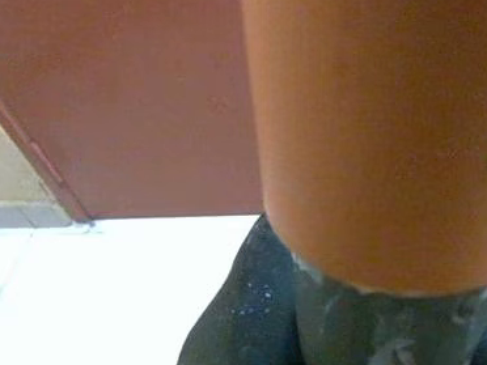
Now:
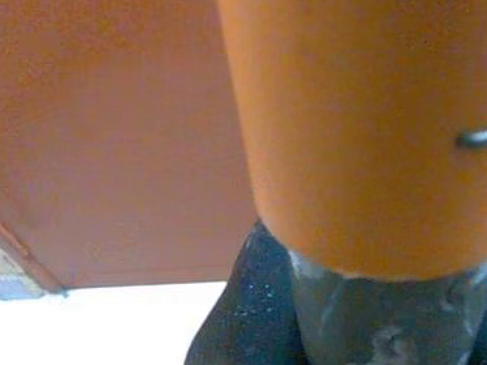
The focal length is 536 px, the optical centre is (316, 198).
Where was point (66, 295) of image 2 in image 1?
[92, 225]
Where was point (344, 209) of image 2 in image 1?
moved
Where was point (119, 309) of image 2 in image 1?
[140, 239]
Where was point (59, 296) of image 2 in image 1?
[86, 226]
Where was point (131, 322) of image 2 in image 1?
[151, 250]
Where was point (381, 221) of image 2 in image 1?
moved
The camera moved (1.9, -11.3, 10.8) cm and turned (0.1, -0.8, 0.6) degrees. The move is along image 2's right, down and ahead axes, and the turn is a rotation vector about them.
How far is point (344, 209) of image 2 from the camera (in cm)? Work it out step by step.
In image 1: it moved, so can't triangulate
Depth ≈ 5.5 cm
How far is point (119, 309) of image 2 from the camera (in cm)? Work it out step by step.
In image 1: (140, 239)
Lens distortion: small
Corrected for the turn = (140, 239) rotated by (-0.1, 0.8, -0.6) degrees = (149, 242)
Parallax in y = 242 − 309 = -67 px
Pixels from centre = 242 − 198 = 44 px
Depth = (focal length × move down − pixels from centre × move ahead) ÷ parallax = (536 × (-11.3) − 44 × 10.8) ÷ (-67) = (-6056.8 − 475.2) ÷ (-67) = -6532 ÷ (-67) = 97.5 cm
